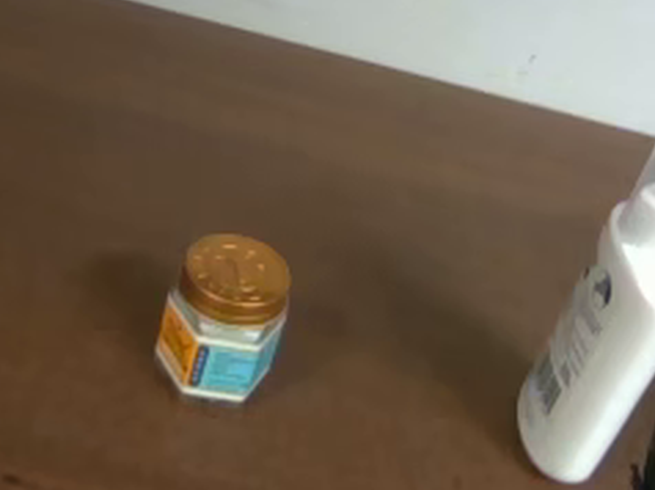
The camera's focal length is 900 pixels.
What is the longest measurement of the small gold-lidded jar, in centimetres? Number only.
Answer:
6.0
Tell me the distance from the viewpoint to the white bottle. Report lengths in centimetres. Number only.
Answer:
28.1
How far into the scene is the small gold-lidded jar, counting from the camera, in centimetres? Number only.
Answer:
30.2
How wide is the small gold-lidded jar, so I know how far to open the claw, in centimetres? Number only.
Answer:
3.9
